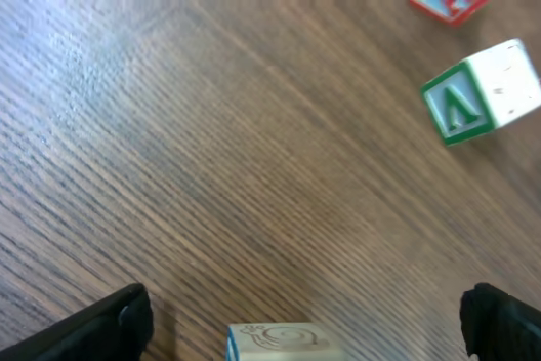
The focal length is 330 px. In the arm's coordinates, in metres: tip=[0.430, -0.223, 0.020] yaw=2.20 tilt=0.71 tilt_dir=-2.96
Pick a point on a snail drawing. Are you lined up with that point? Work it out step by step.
Snail drawing: at (286, 347)
Where the gripper would land if it went straight down: (284, 290)
Gap right in the picture ≈ -0.006 m
Gap up in the picture ≈ -0.012 m
Picture right, in the arm's axes = (cos(yaw), sin(yaw)) = (cos(2.20), sin(2.20)) = (-0.589, 0.808)
Picture up, in the arm's axes = (-sin(yaw), cos(yaw)) = (-0.808, -0.589)
Move = gap right × picture right + gap up × picture up = -0.006 × (-0.589, 0.808) + (-0.012) × (-0.808, -0.589) = (0.013, 0.002) m
Goal = tip + move = (0.430, -0.223) + (0.013, 0.002) = (0.443, -0.221) m
Distance to move = √(0.013² + 0.002²) = 0.013 m
Lined up (within 0.02 m)? 0.013 < 0.02, so yes
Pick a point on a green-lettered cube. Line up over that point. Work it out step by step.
Green-lettered cube: at (484, 91)
Where the gripper would land if it went straight down: (284, 290)
Gap right in the picture ≈ 0.067 m
Gap up in the picture ≈ 0.074 m
Picture right, in the arm's axes = (cos(yaw), sin(yaw)) = (cos(2.20), sin(2.20)) = (-0.589, 0.808)
Picture up, in the arm's axes = (-sin(yaw), cos(yaw)) = (-0.808, -0.589)
Move = gap right × picture right + gap up × picture up = 0.067 × (-0.589, 0.808) + 0.074 × (-0.808, -0.589) = (-0.099, 0.011) m
Goal = tip + move = (0.430, -0.223) + (-0.099, 0.011) = (0.331, -0.212) m
Distance to move = √((-0.099)² + 0.011²) = 0.100 m
Lined up before the move (within 0.02 m)? 0.100 ≥ 0.02, so no
